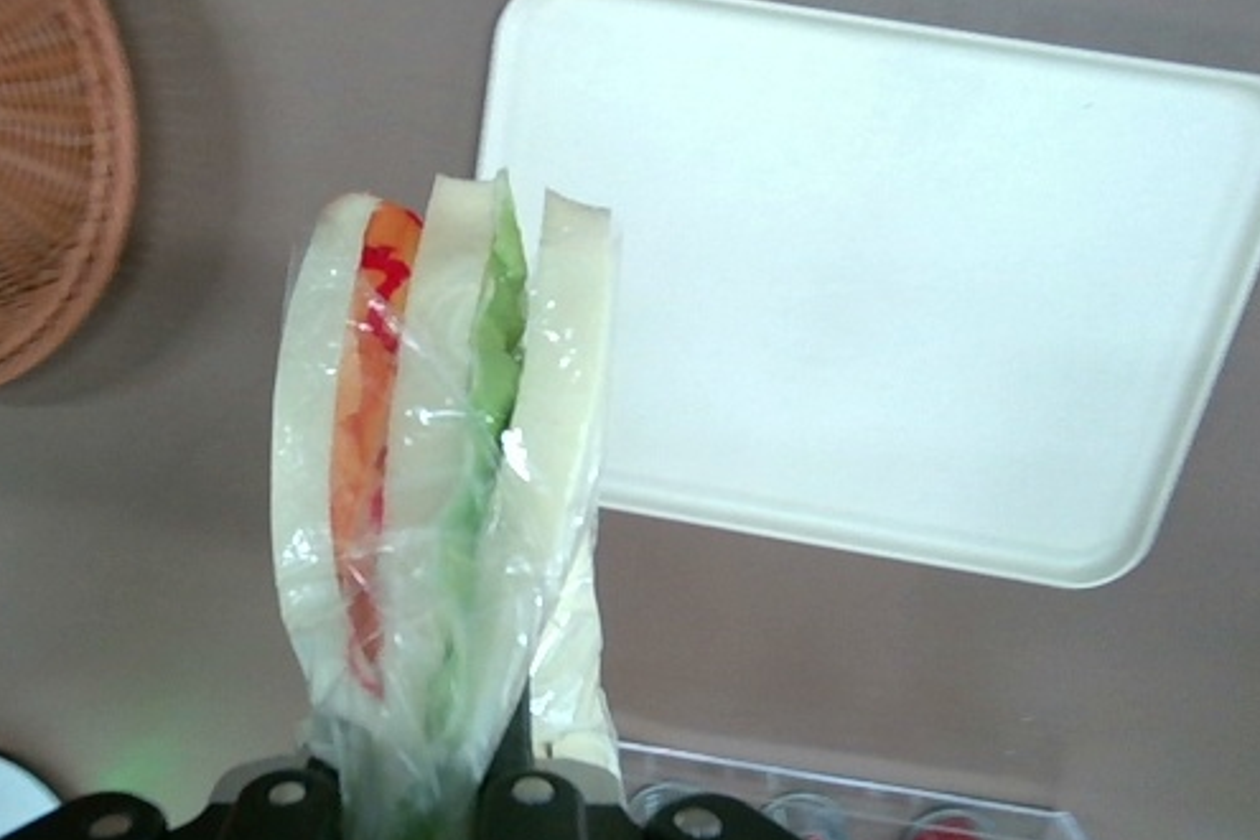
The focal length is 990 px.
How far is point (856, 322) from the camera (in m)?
0.509
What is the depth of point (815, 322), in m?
0.511
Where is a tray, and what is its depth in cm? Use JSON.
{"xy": [889, 283], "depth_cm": 50.1}
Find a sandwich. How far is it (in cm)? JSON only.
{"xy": [428, 459], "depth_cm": 13.2}
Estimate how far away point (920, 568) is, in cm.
54.7
